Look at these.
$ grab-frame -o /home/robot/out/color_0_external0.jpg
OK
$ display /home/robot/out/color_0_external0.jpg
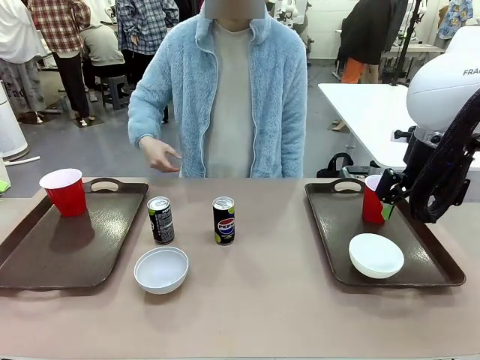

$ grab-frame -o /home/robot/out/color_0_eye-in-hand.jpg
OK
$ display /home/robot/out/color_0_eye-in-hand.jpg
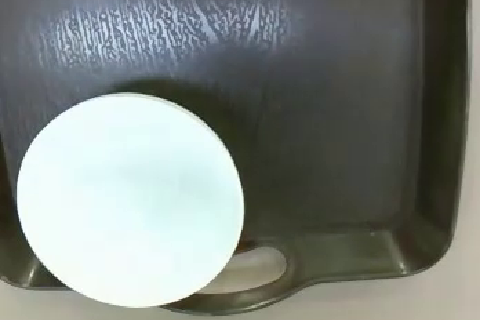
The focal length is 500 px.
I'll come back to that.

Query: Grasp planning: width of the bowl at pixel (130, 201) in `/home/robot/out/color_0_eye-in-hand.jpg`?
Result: 11.2 centimetres, roughly.
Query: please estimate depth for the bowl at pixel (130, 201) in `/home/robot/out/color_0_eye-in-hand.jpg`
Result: I'd say 23.7 centimetres.
